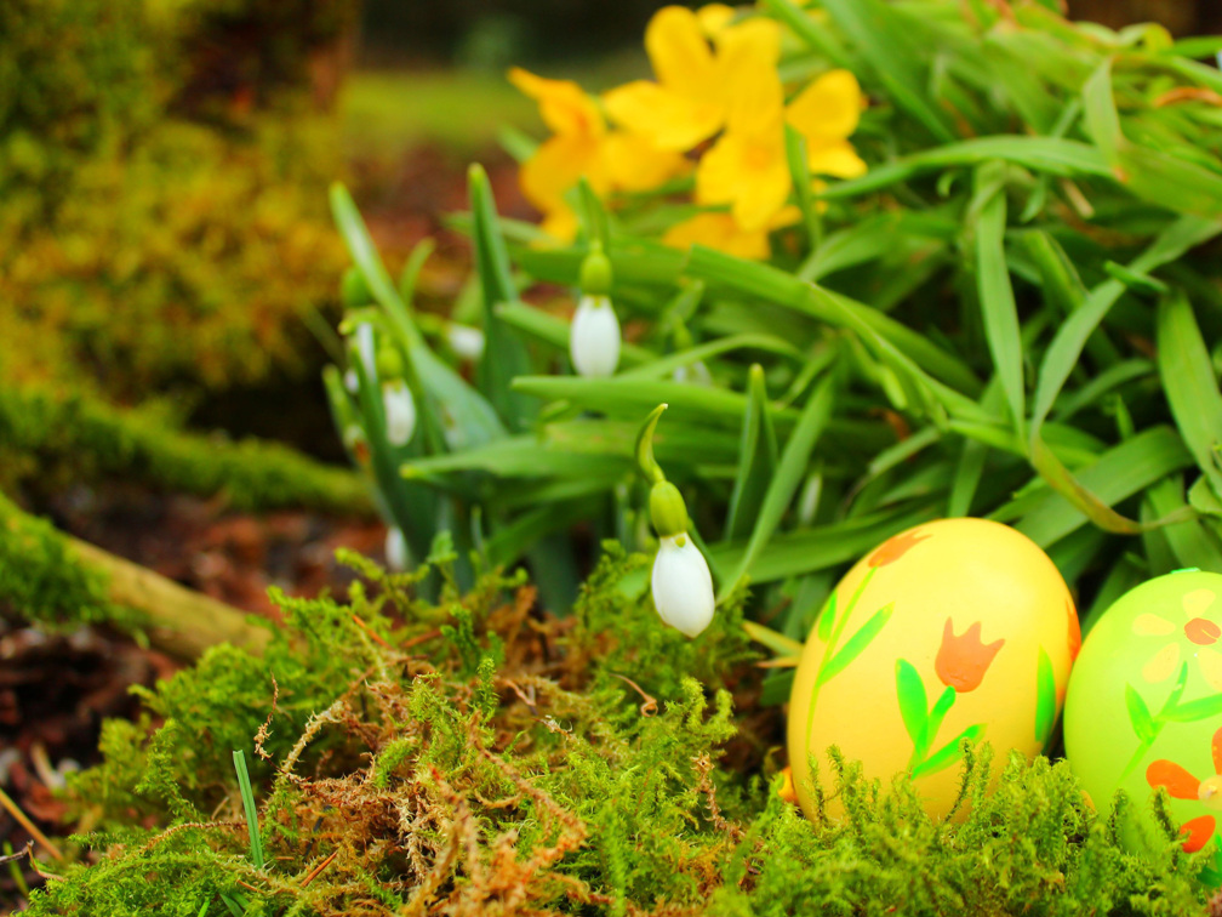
The yellow easter egg at (931, 661) to the yellow daffodil at (582, 153), how far?
around 174 millimeters
which is deeper the yellow daffodil at (582, 153) or the yellow easter egg at (931, 661)
the yellow daffodil
is the green easter egg at (1214, 722) behind the spot at (241, 109) depth-wise
(Y/N)
N
What distance is the snowdrop flower at (675, 547) from the camera at?
around 169 millimeters
Tell me the distance from the camera to the spot at (954, 704).
around 164 millimeters
